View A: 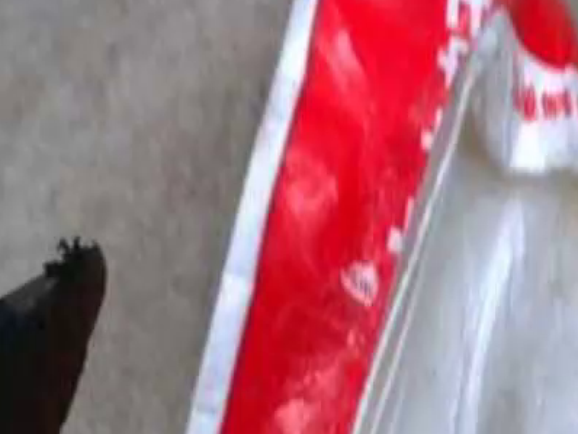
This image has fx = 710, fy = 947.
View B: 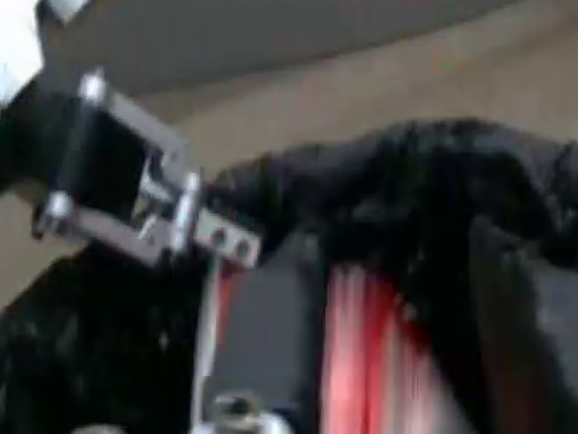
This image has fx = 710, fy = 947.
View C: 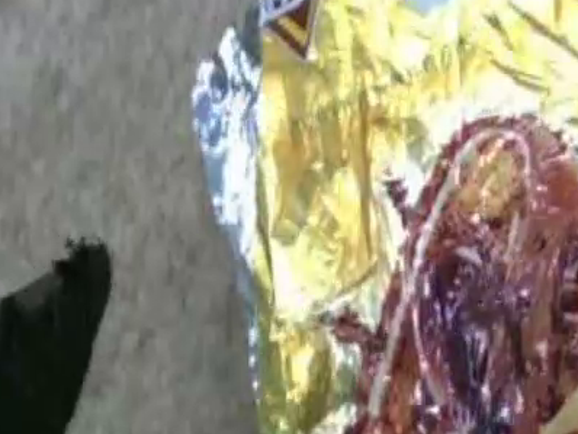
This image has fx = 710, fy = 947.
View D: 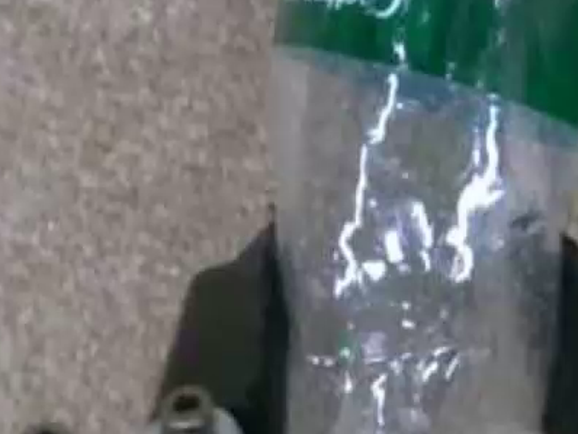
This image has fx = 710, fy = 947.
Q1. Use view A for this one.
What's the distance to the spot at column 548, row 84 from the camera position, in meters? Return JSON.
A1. {"result_m": 0.154}

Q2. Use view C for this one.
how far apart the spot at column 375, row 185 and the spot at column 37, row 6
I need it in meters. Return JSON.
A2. {"result_m": 0.100}

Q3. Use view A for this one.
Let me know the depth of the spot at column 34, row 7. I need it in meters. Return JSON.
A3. {"result_m": 0.226}

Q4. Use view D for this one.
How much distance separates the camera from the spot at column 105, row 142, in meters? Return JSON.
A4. {"result_m": 0.142}

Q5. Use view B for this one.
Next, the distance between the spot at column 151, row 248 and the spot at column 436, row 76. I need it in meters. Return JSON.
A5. {"result_m": 0.873}

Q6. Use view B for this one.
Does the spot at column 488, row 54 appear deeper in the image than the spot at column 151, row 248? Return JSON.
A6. {"result": true}

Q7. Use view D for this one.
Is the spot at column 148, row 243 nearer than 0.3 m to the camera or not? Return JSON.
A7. {"result": true}

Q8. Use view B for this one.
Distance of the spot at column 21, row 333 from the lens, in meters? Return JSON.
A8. {"result_m": 0.256}

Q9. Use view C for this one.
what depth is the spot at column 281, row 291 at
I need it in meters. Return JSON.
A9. {"result_m": 0.120}

